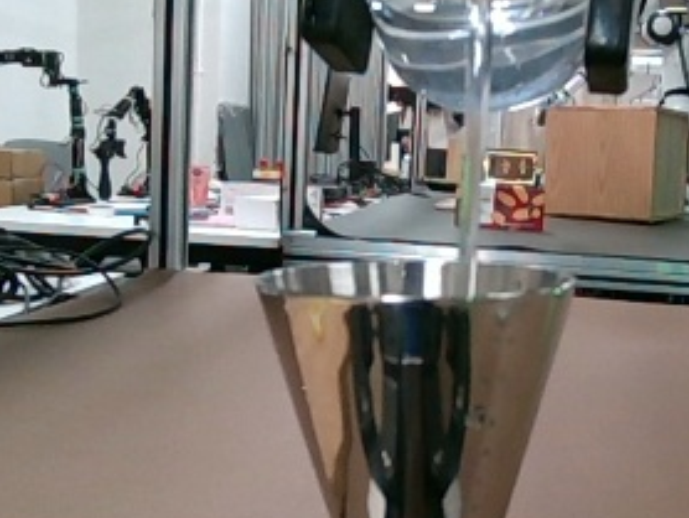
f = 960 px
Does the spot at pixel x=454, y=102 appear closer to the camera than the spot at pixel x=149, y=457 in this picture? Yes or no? yes
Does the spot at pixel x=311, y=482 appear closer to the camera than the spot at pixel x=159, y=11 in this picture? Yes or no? yes
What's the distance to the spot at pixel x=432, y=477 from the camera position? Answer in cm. Looks like 12.3 centimetres.
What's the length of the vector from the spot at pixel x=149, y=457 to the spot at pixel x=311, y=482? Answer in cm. Roughly 9.8 centimetres.
